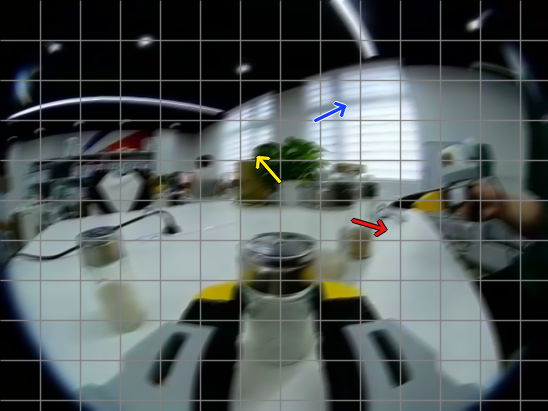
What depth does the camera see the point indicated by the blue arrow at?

2197 millimetres

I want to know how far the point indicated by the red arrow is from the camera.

423 millimetres

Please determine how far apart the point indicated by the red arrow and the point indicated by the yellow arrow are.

742 millimetres

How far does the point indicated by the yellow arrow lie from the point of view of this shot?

960 millimetres

